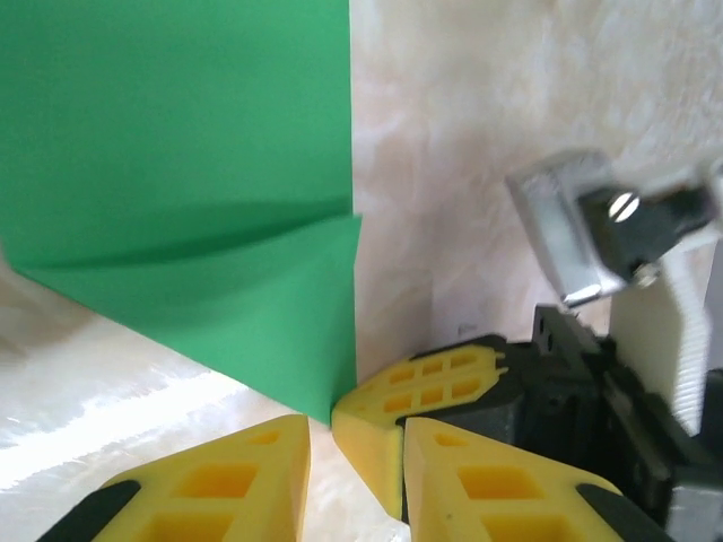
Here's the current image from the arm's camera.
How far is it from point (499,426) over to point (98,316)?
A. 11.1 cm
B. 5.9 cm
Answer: A
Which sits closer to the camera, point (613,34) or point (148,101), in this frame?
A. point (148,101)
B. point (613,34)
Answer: A
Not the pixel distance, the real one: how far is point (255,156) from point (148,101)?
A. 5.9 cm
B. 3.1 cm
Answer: B
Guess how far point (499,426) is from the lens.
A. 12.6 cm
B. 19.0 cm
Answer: A
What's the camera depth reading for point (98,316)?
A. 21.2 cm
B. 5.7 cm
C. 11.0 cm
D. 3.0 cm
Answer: C
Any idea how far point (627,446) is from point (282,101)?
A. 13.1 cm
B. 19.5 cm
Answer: A
